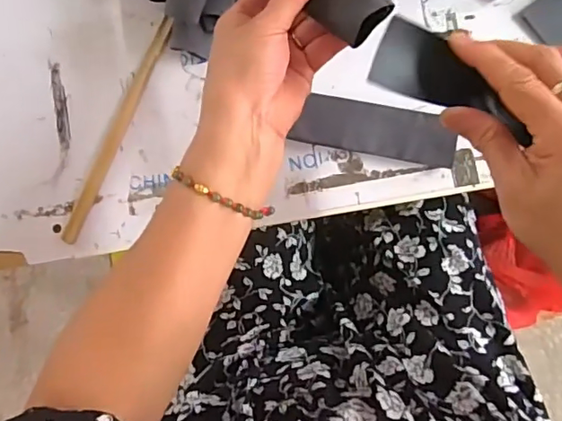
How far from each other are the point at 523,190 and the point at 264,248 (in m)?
0.305

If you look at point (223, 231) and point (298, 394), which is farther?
point (298, 394)

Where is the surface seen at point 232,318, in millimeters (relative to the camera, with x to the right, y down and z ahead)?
(-48, 102, 537)

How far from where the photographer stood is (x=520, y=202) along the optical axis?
308mm

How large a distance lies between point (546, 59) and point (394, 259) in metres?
0.302

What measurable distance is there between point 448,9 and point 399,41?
0.201 metres

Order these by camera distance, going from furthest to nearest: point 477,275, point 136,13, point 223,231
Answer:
point 477,275 → point 136,13 → point 223,231

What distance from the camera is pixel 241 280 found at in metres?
0.550

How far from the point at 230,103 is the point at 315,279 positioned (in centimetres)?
30.9

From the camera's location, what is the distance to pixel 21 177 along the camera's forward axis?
1.589ft

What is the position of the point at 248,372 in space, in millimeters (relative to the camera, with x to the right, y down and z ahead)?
(-28, 132, 466)

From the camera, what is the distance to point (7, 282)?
1262mm

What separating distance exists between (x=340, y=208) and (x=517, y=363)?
237 millimetres

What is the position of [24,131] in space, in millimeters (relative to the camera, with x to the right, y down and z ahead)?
(-236, -74, 486)

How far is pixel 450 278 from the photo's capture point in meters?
0.559

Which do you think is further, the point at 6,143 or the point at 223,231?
the point at 6,143

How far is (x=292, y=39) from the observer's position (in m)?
0.369

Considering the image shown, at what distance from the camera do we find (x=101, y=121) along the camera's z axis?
0.483 meters

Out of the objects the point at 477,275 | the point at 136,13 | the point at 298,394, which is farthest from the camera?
the point at 477,275

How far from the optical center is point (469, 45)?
31.0 cm

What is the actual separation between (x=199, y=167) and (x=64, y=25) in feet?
0.865

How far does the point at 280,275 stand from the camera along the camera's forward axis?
570mm
